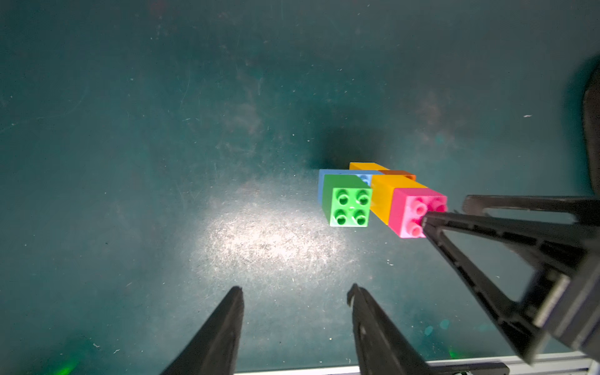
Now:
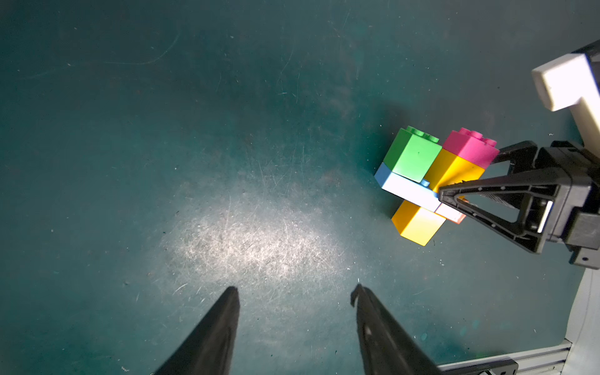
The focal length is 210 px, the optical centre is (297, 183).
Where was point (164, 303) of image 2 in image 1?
[117, 298]
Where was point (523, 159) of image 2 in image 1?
moved
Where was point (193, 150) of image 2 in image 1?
[117, 177]
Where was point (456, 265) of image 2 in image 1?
[407, 265]
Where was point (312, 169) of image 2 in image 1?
[226, 182]
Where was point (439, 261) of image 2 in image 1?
[385, 261]
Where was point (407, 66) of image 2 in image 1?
[315, 71]
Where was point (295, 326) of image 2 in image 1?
hidden
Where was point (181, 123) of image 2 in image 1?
[104, 156]
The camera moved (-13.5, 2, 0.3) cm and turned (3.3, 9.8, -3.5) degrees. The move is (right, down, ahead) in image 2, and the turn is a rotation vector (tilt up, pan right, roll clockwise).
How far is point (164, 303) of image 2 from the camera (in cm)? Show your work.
Match in image 1: (117, 298)
Lens distortion: small, but non-square pixels can throw off triangulation
Depth ≈ 19.8 cm
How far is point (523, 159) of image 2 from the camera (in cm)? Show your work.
Match in image 1: it moved, so can't triangulate
Depth ≈ 19.9 cm
